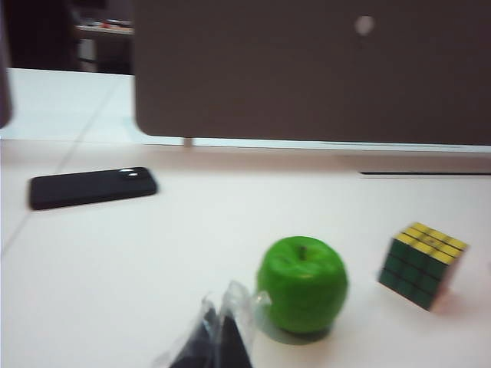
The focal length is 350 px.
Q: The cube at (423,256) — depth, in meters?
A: Roughly 0.337 meters.
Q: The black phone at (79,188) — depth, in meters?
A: Roughly 0.477 meters.
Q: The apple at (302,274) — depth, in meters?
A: Roughly 0.273 meters.
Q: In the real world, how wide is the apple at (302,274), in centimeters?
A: Roughly 7.3 centimeters.
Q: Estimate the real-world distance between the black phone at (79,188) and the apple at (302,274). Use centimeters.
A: Roughly 34.8 centimeters.
